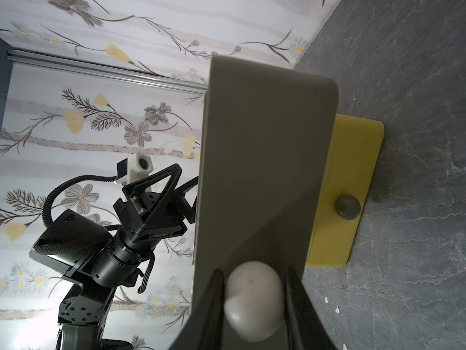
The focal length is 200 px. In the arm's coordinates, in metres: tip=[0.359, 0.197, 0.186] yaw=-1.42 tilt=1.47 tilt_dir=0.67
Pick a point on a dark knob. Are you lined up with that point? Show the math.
Dark knob: at (348, 207)
Going straight down, the gripper lands at: (251, 282)
Error right in the image ≈ -0.087 m (measured in the arm's xy plane; from this camera angle, the point appears right of the landing spot)
Error up in the image ≈ 0.085 m
Image right, in the arm's axes = (cos(yaw), sin(yaw)) = (cos(-1.42), sin(-1.42)) = (0.150, -0.989)
Image up, in the arm's axes = (-sin(yaw), cos(yaw)) = (0.989, 0.150)
Move = error right × image right + error up × image up = -0.087 × (0.150, -0.989) + 0.085 × (0.989, 0.150) = (0.071, 0.099) m
New position = tip + move = (0.359, 0.197) + (0.071, 0.099) = (0.430, 0.296) m
Distance to move = √(0.071² + 0.099²) = 0.122 m
Lined up (within 0.02 m)? 0.122 ≥ 0.02, so no
